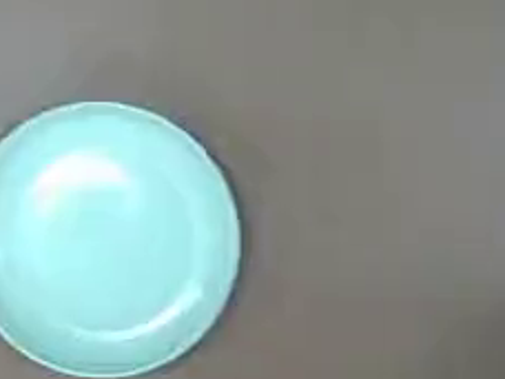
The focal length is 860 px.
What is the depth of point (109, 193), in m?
0.638
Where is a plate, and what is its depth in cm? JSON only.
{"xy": [98, 211], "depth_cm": 63.9}
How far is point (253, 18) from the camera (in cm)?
62.7
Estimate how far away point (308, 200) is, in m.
0.639
